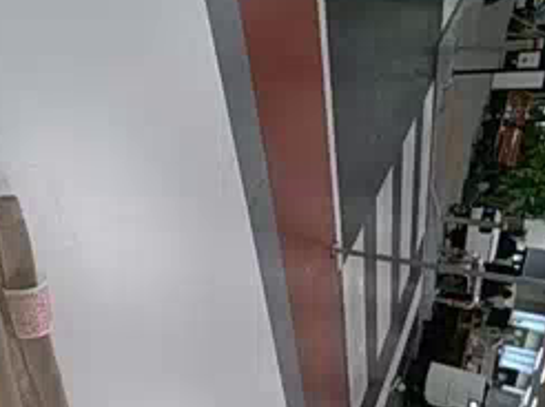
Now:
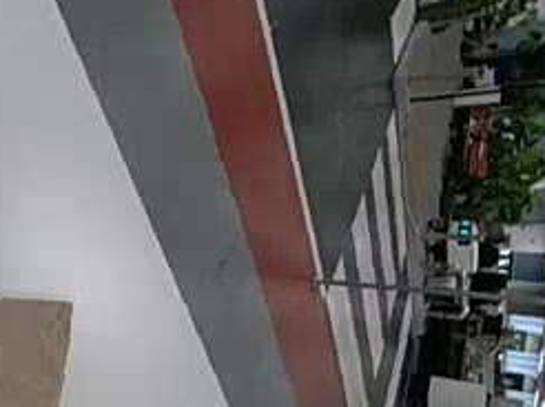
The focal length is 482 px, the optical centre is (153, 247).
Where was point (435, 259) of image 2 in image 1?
[452, 245]
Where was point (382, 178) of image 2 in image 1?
[412, 151]
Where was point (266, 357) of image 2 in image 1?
[276, 321]
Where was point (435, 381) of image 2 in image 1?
[434, 367]
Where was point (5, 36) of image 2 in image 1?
out of view
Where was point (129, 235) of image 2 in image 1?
[188, 50]
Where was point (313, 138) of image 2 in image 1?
[351, 95]
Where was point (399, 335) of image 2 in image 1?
[406, 317]
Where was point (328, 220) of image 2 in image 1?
[354, 187]
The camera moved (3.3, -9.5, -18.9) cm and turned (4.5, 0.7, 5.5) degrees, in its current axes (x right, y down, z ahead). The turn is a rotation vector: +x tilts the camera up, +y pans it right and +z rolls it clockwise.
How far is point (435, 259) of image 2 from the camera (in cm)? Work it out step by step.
Match in image 1: (452, 245)
Lens distortion: small
Without the rotation = (452, 245) rotated by (-4.5, -0.7, -5.5) degrees = (444, 255)
Disparity in x = 444 − 435 = 9 px, too small to triangulate
Estimated depth ≈ 775.8 cm
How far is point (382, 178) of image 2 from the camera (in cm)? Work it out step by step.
Match in image 1: (412, 151)
Lens distortion: small
Without the rotation = (412, 151) rotated by (-4.5, -0.7, -5.5) degrees = (392, 167)
Disparity in y = 167 − 178 = -11 px
Pixels from centre = 167 − 247 = -80 px
Depth = (focal length × move down − pixels from centre × move ahead) ÷ disparity = (482 × (-9.5) − (-80) × (-18.9)) ÷ (-11) = (-4579 − 1512) ÷ (-11) = -6091 ÷ (-11) = 553.7 cm
